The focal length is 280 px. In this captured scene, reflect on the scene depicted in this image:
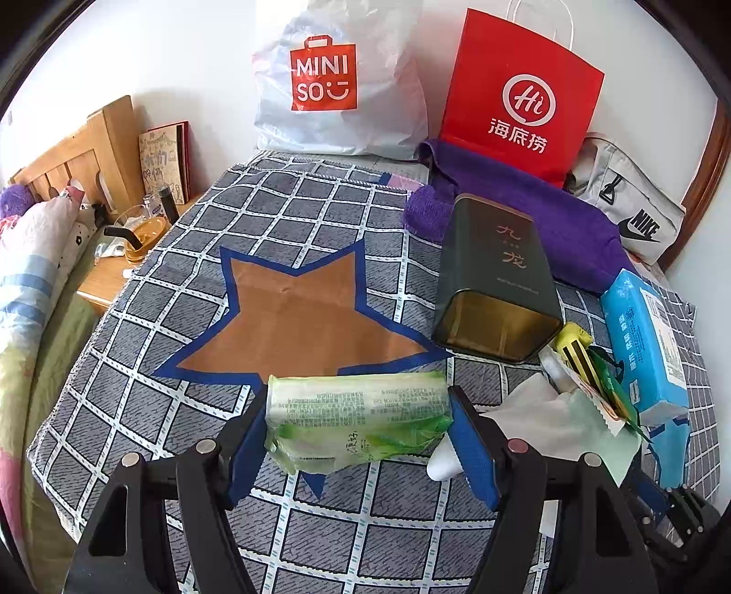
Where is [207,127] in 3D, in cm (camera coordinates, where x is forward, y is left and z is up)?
(45.9, 35.1, 43.4)

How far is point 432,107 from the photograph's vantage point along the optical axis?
0.337 meters

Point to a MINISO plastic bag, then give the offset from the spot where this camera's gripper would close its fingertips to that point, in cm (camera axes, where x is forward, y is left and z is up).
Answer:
(333, 87), offset (11.4, 3.2, 30.3)

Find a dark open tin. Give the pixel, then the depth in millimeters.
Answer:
(494, 278), 152 millimeters

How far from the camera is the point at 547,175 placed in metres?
0.337

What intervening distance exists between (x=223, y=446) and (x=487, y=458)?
7.9 centimetres

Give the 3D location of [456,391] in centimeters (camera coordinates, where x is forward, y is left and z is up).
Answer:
(10.5, -3.8, -3.0)

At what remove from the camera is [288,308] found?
0.197 meters

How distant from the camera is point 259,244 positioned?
0.231m

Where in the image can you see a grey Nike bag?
(635, 210)

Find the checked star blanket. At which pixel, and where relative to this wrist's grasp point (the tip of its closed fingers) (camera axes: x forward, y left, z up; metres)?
[182, 273], offset (0.073, 0.152, 0.072)

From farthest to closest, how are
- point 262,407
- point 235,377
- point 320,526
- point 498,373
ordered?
point 498,373
point 235,377
point 320,526
point 262,407

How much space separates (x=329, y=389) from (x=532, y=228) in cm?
20.9

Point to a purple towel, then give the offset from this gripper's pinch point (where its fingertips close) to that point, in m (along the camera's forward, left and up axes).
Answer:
(548, 214), offset (0.205, -0.285, 0.191)

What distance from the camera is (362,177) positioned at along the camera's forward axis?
31.5cm

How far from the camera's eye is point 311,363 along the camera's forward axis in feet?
0.575

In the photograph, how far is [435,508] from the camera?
0.129m

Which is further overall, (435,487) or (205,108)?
(205,108)

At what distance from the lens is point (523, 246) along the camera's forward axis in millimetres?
176

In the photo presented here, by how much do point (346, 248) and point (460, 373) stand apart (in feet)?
0.466

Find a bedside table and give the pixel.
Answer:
(109, 273)

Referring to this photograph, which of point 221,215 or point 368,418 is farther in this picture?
point 221,215

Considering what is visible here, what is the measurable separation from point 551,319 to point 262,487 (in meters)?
0.196
